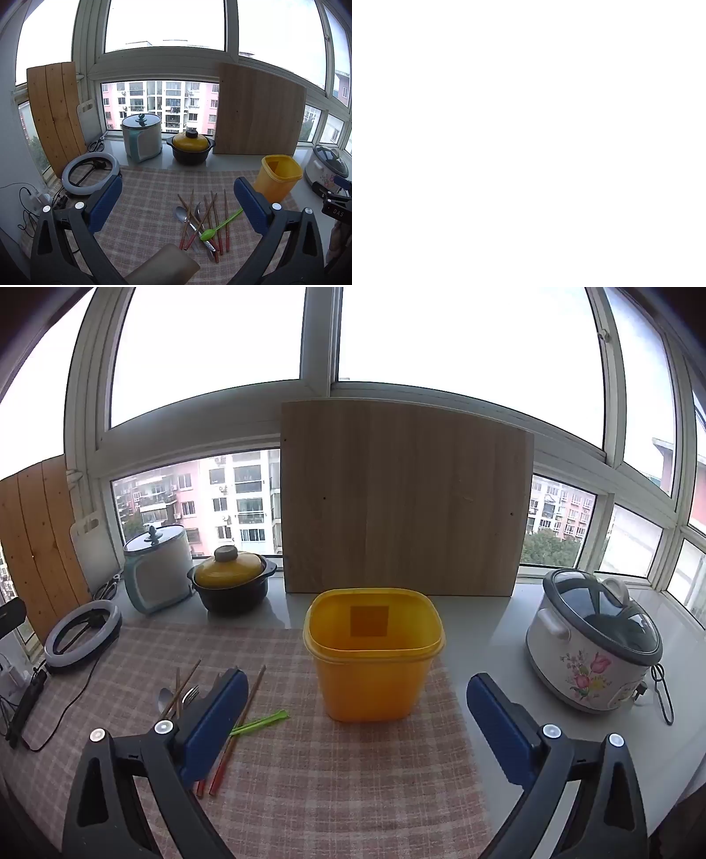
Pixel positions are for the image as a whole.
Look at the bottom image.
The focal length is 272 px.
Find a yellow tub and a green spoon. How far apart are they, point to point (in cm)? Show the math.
Yellow tub: at (375, 653), depth ≈ 24.2 cm
Green spoon: at (261, 724), depth ≈ 30.8 cm
Difference in the image plane ≈ 18.4 cm
Depth difference = 30.8 − 24.2 = 6.6 cm
Total distance = √(difference in the image plane² + depth difference²) = √(18.4² + 6.6²) = 19.5 cm
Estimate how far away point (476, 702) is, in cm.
9.9
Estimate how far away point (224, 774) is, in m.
0.241
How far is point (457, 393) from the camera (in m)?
0.481
